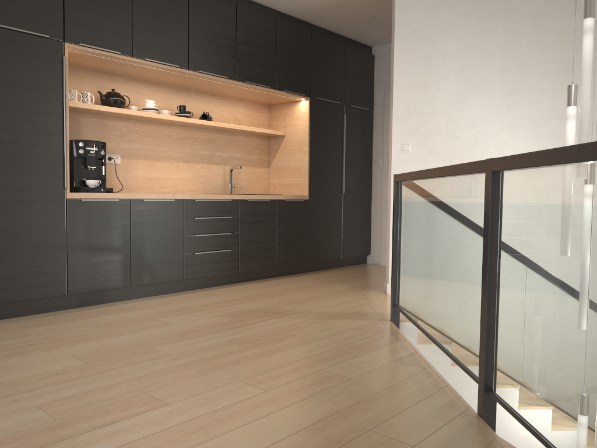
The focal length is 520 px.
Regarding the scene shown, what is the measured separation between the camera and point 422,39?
4.40 m

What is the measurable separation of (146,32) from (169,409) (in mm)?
3099

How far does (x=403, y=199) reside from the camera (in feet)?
10.9

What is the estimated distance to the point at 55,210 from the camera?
11.9 feet

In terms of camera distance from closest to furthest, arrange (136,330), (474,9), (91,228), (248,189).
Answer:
(136,330) → (91,228) → (474,9) → (248,189)

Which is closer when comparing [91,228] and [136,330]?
[136,330]

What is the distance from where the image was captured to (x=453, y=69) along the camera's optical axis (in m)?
4.42

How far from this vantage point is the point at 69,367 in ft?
8.26

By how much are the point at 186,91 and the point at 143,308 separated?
90.4 inches

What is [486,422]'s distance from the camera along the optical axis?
2.00 m

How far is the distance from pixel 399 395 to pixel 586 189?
122cm

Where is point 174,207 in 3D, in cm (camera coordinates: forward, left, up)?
(434, 104, 13)

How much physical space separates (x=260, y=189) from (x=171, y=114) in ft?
4.52

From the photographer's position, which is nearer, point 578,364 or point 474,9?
point 578,364

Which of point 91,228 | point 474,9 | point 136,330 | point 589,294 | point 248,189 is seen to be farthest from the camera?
point 248,189

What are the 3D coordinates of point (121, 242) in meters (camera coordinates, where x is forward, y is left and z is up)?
(4.00, 1.37, -0.14)

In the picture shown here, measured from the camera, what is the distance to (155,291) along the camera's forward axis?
430cm

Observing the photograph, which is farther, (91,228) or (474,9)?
(474,9)

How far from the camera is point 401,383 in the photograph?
2.36 m

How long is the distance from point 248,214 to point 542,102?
2.81 m

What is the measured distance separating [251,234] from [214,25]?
1.92m

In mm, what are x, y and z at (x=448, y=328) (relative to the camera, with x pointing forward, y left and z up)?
(2459, -714, -498)

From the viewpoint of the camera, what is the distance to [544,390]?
1588 millimetres
